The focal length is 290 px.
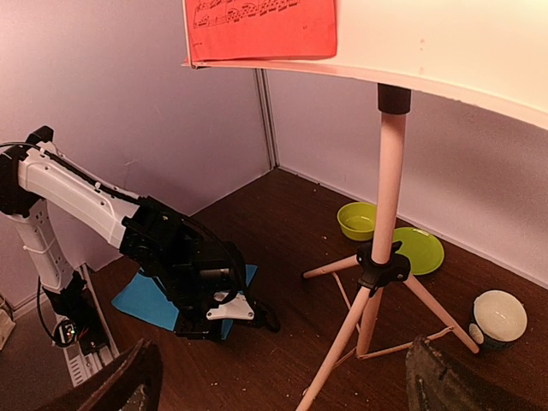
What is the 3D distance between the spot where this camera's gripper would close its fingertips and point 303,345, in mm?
428

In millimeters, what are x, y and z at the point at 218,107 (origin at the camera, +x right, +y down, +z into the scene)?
(-182, -293, 843)

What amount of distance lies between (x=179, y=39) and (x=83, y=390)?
82.0 centimetres

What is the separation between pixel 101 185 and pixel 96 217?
4.3cm

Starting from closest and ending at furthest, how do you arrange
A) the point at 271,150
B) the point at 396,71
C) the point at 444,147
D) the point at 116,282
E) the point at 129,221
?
the point at 396,71, the point at 129,221, the point at 444,147, the point at 116,282, the point at 271,150

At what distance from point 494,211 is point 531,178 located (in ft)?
0.393

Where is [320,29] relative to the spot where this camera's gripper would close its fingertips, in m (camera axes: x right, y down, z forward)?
(0.023, -0.158, 0.058)

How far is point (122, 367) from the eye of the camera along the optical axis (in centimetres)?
6.9

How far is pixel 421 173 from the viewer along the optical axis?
25.00 inches

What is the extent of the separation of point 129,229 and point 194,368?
0.963ft

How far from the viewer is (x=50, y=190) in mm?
299

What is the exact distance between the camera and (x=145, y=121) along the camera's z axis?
70.1 cm

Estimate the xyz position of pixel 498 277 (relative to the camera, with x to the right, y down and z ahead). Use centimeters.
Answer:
(48.6, 16.4, 49.9)

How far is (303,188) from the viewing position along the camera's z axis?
88.5 cm

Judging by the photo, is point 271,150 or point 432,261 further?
point 271,150

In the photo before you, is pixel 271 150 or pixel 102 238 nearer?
pixel 102 238

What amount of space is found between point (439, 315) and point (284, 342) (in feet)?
0.906

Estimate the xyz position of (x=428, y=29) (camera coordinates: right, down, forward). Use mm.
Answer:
(69, -80, 105)

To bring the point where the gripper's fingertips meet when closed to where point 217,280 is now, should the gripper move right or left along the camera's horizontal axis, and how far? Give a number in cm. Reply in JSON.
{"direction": "left", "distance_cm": 8.3}

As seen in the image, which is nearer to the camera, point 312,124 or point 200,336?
point 200,336

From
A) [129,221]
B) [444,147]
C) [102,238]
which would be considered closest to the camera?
[129,221]

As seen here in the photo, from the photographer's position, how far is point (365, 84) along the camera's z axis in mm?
645

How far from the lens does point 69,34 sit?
1.515 ft

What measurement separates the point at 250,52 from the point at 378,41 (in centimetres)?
11.2

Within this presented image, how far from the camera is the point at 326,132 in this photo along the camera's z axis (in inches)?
31.95

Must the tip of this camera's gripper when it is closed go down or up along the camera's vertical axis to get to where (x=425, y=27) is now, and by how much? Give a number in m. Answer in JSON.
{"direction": "up", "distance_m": 0.136}

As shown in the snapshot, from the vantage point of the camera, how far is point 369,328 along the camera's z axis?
0.348 meters
